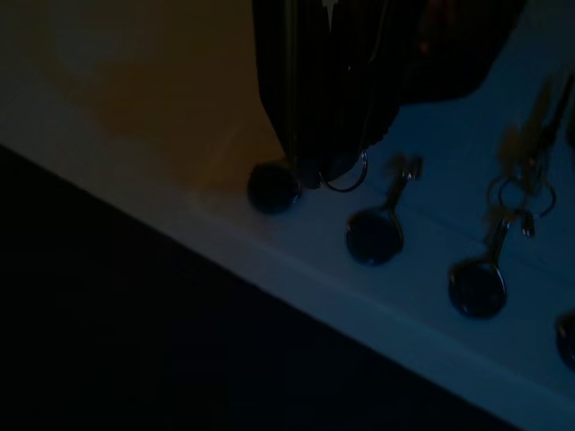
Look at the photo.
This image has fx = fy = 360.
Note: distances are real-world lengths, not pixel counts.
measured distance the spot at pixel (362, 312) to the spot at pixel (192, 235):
68 mm
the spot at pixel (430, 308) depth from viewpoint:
129 mm
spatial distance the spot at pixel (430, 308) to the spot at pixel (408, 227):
31 mm
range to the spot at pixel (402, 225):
134 mm
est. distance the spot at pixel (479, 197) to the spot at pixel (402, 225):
33 mm
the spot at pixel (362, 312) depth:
128 mm
